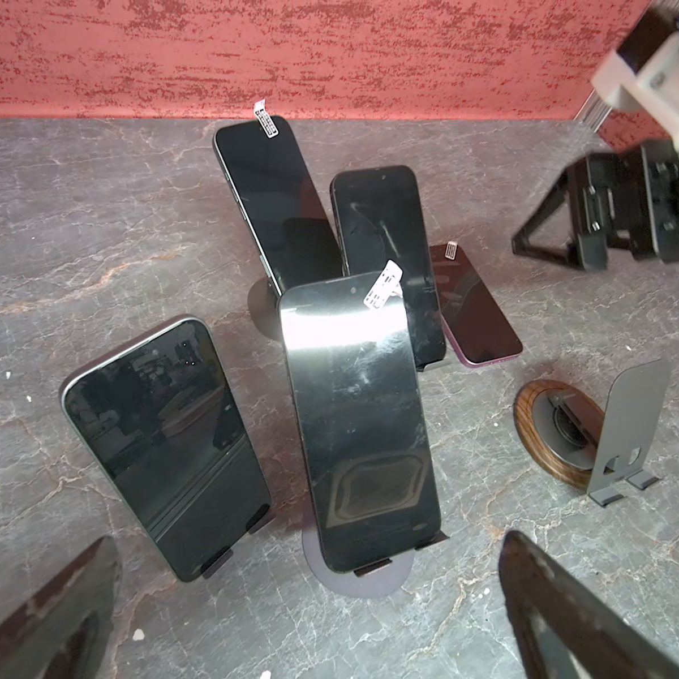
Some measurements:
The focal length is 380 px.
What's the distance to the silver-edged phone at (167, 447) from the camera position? Around 0.196 m.
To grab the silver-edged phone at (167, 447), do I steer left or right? Left.
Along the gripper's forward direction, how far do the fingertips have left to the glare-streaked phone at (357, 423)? Around 0.104 m.
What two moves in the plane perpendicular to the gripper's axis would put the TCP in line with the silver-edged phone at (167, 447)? 0.071 m to the left, then 0.048 m down.
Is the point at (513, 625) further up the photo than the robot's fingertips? No.
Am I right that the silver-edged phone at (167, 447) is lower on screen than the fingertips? No.
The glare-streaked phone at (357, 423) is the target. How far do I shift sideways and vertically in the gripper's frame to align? 0.028 m to the right, then 0.044 m down.
